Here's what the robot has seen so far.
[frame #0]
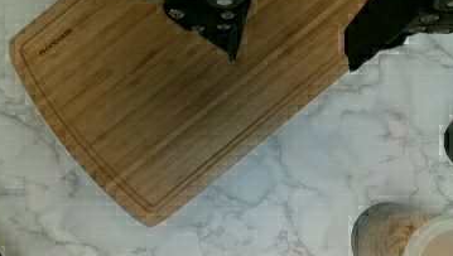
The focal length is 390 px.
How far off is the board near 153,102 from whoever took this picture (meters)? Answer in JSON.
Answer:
{"estimate_m": 0.473}
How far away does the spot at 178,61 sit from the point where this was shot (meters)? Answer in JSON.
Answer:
{"estimate_m": 0.478}
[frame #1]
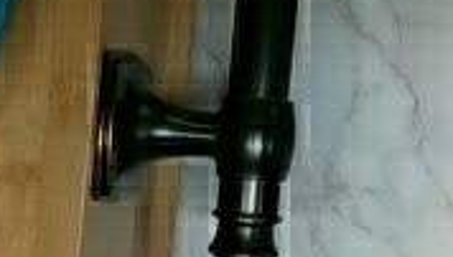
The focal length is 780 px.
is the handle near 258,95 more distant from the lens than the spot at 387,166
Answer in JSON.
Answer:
{"estimate": false}
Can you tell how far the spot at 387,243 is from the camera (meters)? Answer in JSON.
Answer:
{"estimate_m": 0.344}
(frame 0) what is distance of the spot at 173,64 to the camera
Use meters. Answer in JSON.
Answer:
{"estimate_m": 0.478}
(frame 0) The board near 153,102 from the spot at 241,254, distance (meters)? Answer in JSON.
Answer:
{"estimate_m": 0.214}
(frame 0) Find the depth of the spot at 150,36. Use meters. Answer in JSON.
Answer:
{"estimate_m": 0.480}
